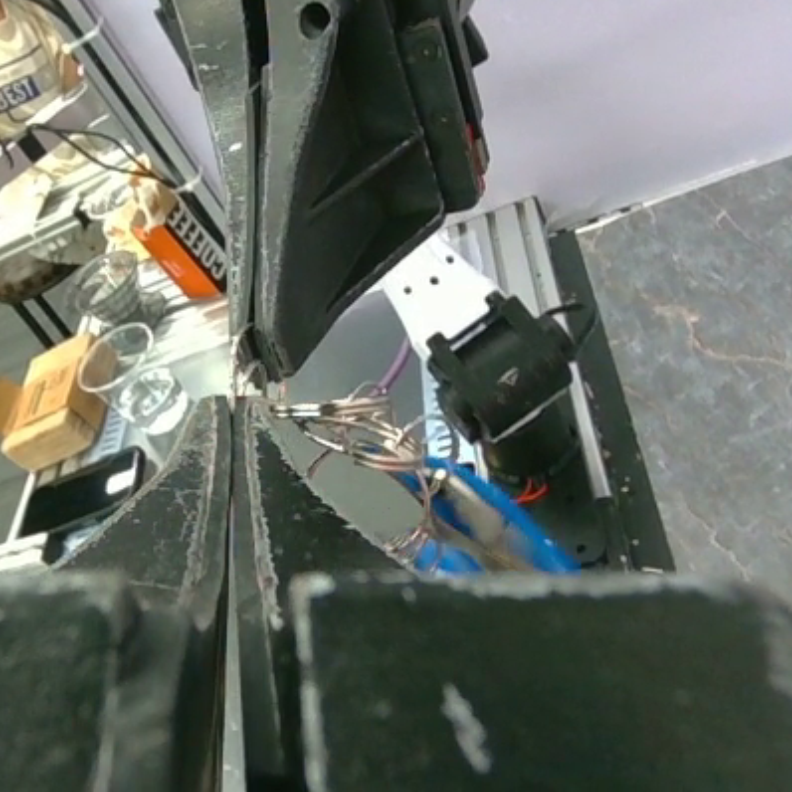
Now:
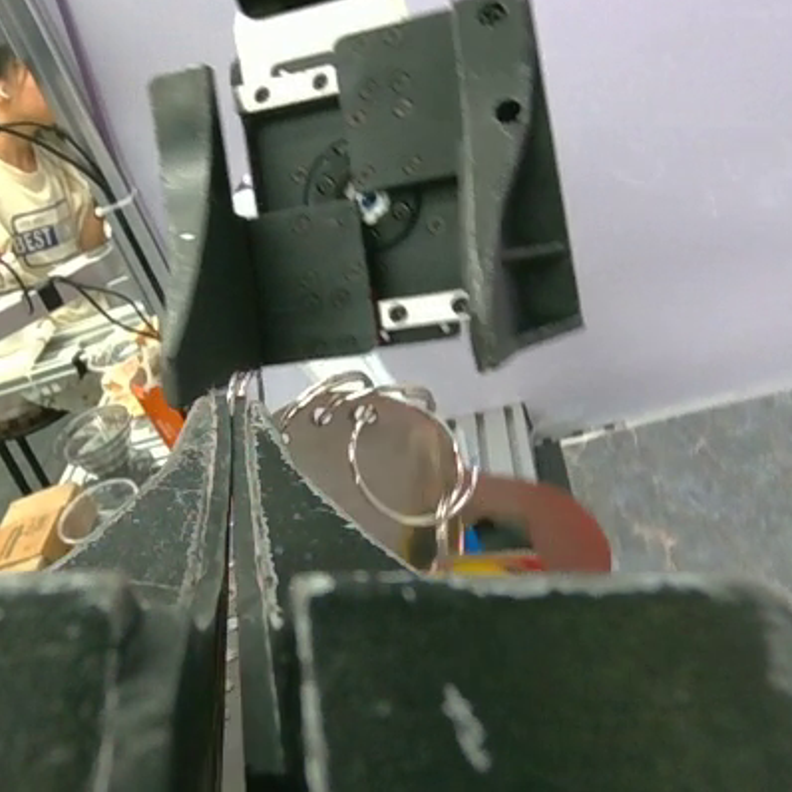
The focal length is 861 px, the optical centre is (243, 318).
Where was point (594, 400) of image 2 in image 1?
[609, 184]
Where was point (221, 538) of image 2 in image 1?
on the gripper
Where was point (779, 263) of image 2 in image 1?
out of view
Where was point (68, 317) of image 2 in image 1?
[63, 169]
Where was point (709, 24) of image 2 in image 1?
out of view
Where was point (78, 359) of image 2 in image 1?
[79, 209]
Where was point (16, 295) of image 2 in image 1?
out of view
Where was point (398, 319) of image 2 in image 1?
moved
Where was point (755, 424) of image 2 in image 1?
[778, 187]
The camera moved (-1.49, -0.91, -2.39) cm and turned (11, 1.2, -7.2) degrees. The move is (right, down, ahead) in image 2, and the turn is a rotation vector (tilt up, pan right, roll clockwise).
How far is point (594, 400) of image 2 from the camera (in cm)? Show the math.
Same point in image 1: (609, 184)
Lens distortion: small
With the camera's turn undone = (609, 184) rotated by (-11, -1.2, 7.2) degrees = (589, 395)
Shift in x = 589 − 594 = -5 px, too small to triangulate
Depth ≈ 87.2 cm
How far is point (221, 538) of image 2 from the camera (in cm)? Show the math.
Same point in image 1: it moves with the camera, so can't triangulate
Depth ≈ 8.8 cm
